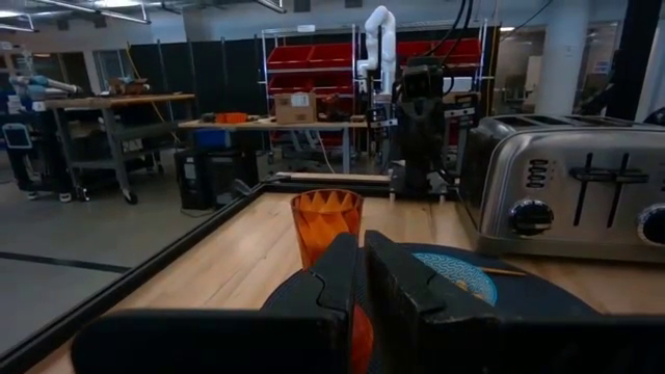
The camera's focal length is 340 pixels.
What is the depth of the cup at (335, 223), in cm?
40.8
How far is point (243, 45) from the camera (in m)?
4.83
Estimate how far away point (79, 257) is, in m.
2.34
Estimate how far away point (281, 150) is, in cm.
431.9
